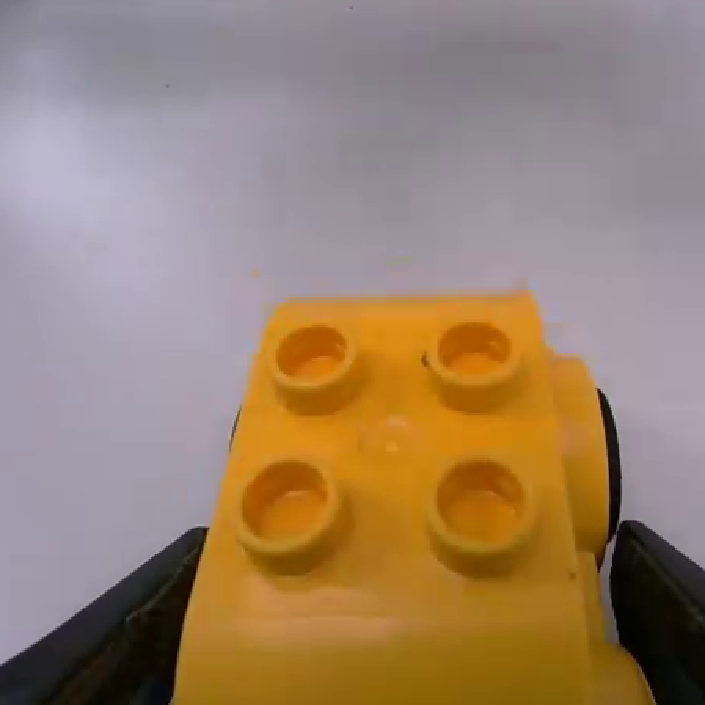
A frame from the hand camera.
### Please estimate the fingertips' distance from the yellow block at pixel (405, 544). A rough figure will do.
4 centimeters

